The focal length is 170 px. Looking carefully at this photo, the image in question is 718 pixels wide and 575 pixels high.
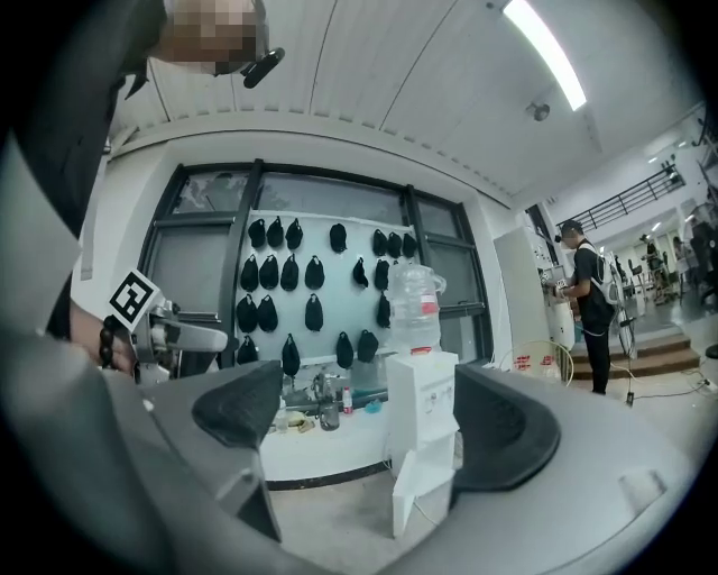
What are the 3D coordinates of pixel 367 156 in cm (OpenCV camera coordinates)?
(6.3, -131.0, 150.4)

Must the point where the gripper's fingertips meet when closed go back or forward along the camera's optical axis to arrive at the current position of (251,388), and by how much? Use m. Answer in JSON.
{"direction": "back", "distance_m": 0.044}

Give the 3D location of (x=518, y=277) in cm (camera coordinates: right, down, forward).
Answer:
(174.4, -7.3, 148.5)

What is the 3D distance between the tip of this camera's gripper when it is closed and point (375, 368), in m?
1.469

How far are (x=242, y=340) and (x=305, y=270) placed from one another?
28.85 inches

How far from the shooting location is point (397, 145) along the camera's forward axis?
5.064ft

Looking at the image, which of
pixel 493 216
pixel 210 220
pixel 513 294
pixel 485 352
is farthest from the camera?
pixel 493 216

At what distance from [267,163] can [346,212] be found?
98.3 centimetres

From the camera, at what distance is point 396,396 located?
31.56 inches

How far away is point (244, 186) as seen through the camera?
51.51 inches

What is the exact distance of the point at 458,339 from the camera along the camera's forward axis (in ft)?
5.981

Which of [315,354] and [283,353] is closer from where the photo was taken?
[283,353]

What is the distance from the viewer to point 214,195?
46.95 inches

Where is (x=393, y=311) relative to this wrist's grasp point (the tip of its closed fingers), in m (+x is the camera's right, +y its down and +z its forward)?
(0.185, 0.098, 0.822)

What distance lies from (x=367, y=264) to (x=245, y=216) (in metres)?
1.141

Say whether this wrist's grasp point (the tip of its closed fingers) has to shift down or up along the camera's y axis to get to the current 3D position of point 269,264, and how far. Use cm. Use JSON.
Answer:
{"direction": "up", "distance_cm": 20.8}

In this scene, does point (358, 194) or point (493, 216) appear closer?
point (358, 194)

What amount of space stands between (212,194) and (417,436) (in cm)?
234.4

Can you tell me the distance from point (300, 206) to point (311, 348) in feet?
4.234

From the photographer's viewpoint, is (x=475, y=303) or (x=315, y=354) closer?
(x=315, y=354)

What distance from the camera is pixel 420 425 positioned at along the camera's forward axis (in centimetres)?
63.2

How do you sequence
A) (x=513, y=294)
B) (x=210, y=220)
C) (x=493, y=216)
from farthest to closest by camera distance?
1. (x=493, y=216)
2. (x=513, y=294)
3. (x=210, y=220)

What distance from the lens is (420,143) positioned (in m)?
1.598

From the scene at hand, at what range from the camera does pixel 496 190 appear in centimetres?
220.5

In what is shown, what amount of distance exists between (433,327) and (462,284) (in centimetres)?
135.1

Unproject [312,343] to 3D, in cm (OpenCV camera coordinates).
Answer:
(-37.4, 44.9, 123.8)

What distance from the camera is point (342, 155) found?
146.6cm
